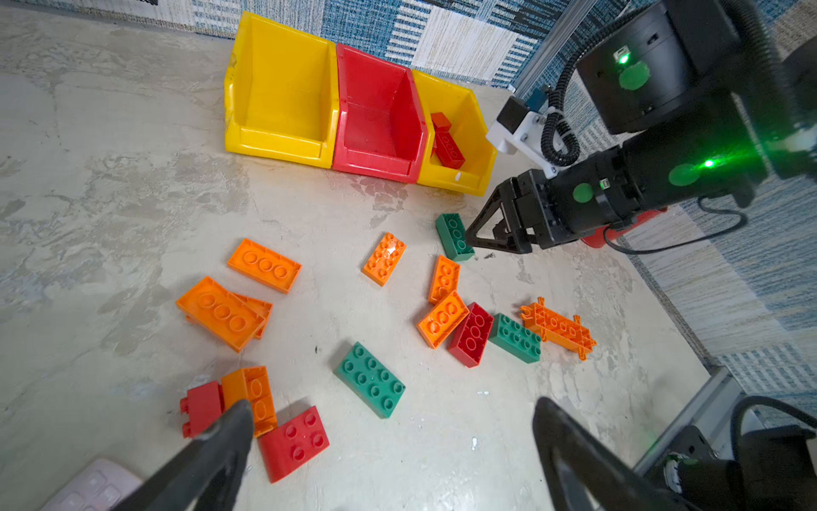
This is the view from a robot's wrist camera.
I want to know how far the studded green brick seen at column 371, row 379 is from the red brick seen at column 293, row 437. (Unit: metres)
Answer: That's roughly 0.08 metres.
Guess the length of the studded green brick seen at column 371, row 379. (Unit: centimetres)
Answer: About 6 centimetres, I think.
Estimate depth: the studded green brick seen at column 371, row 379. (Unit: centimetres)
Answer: Maybe 27 centimetres.
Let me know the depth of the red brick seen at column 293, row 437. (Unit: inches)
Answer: It's about 9 inches away.
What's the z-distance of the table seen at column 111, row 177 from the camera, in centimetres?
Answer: The camera is 29 centimetres from the table seen at column 111, row 177.
